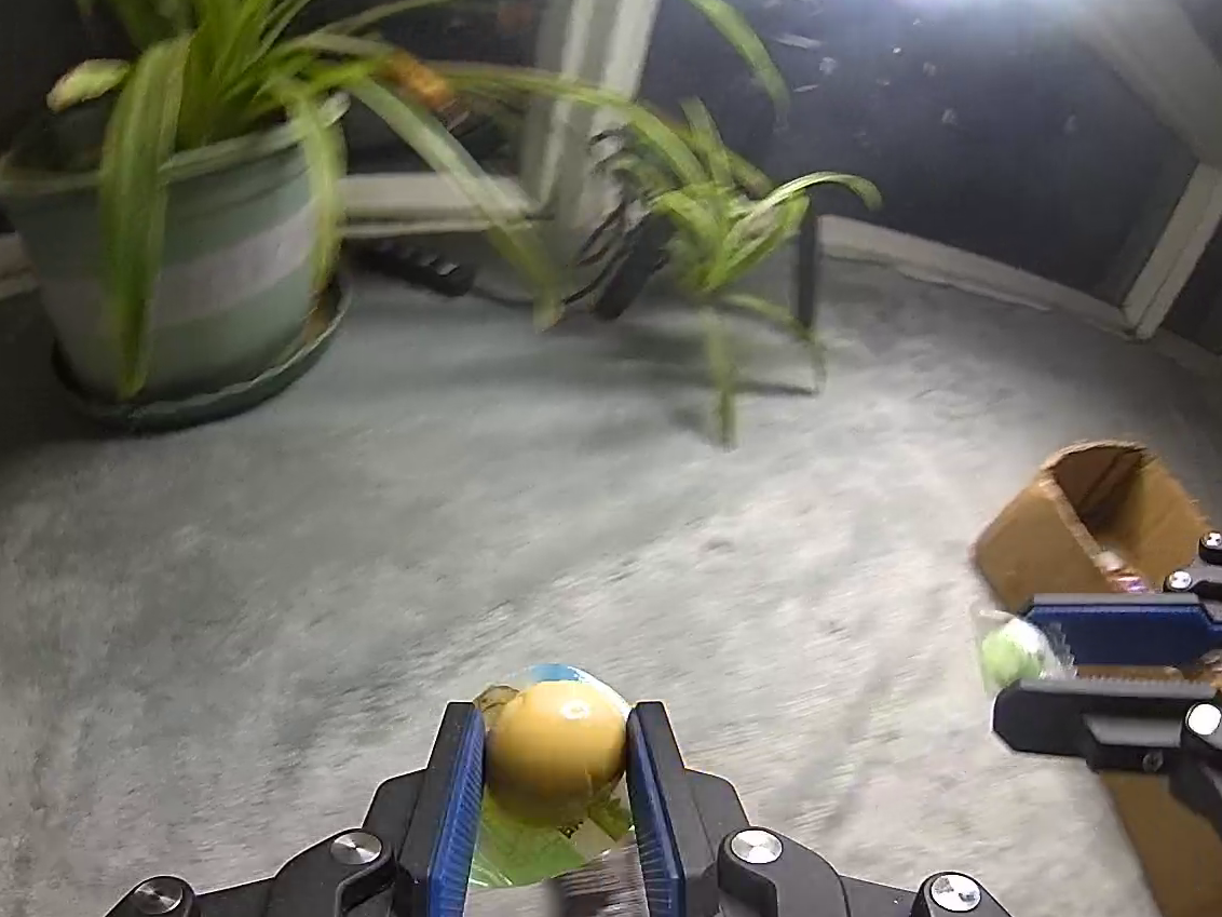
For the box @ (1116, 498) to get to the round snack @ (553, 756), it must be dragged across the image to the left.
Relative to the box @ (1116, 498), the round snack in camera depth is closer.
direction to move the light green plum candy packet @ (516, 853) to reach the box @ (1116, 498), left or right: right
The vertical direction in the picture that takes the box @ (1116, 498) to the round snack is down.
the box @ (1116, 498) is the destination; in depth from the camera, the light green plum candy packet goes farther
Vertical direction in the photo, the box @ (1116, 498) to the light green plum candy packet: down.
